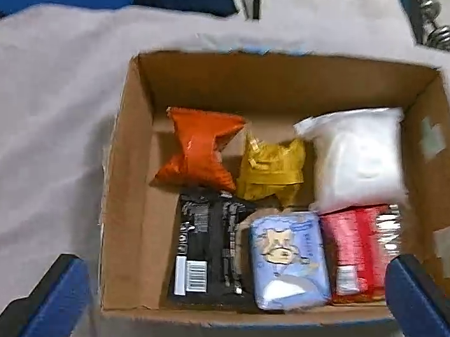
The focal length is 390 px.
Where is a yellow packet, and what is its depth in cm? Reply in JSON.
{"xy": [271, 170], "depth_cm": 39.0}
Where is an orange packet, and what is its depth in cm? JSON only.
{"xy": [198, 151], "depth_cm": 39.5}
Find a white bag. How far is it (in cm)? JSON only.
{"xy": [360, 157], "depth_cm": 38.5}
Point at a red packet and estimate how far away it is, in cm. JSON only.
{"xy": [357, 246], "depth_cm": 37.2}
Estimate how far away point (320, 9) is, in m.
0.962
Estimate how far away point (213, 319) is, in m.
0.285
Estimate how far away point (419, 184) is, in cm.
42.3
